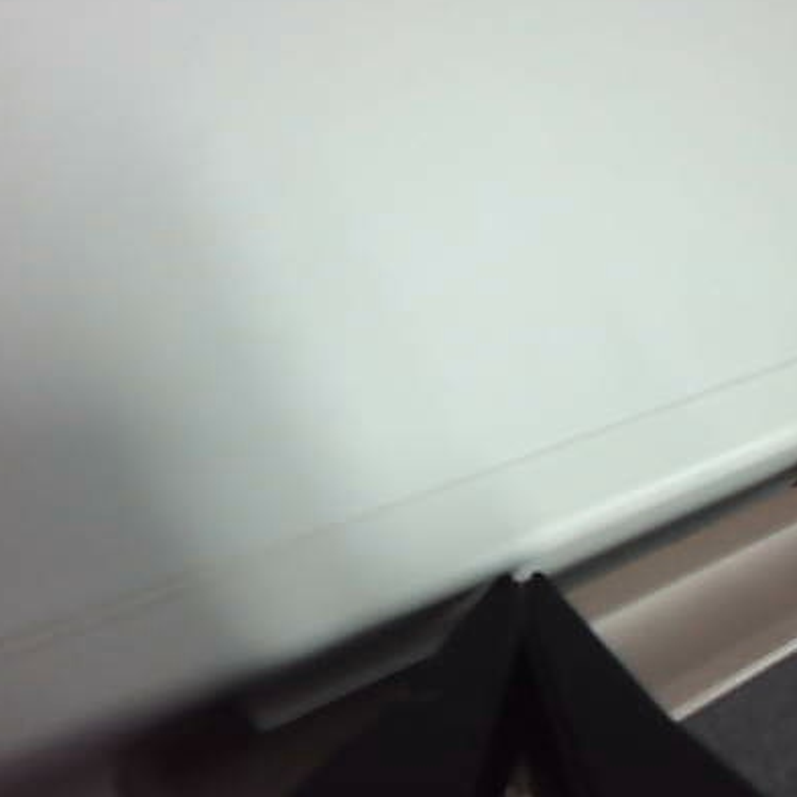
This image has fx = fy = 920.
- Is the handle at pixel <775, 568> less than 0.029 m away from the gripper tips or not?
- No
